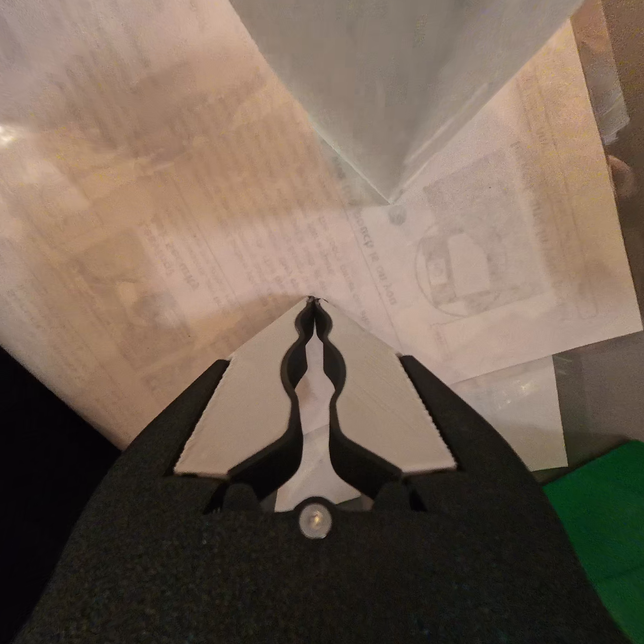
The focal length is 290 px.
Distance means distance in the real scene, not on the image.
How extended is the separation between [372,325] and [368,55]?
10.2cm

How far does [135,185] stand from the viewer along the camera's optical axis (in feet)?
0.47

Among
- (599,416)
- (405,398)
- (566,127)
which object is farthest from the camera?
(599,416)

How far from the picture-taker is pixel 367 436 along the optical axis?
70 mm

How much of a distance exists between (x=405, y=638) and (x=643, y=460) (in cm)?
17.1

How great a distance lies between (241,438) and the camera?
0.07 m

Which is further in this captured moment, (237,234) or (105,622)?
(237,234)

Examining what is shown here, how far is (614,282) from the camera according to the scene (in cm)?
13.3

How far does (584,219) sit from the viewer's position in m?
0.13

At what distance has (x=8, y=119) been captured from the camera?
0.14 metres

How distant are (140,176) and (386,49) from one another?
0.399ft

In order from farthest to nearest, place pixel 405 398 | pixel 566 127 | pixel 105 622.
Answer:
pixel 566 127, pixel 405 398, pixel 105 622

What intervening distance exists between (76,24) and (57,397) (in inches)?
7.31

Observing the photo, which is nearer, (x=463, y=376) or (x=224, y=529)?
(x=224, y=529)

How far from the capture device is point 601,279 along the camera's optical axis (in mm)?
133

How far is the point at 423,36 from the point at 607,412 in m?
0.18

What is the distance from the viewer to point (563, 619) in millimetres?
40

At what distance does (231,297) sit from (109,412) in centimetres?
10.5

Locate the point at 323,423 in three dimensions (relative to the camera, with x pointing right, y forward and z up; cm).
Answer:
(0.0, 16.6, -5.8)

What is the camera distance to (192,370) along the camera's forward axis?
0.529 ft

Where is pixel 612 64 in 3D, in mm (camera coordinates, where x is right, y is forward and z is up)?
(107, 114, 94)

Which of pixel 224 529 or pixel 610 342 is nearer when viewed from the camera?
pixel 224 529

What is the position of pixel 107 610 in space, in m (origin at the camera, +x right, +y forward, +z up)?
(-0.030, 0.039, -0.041)
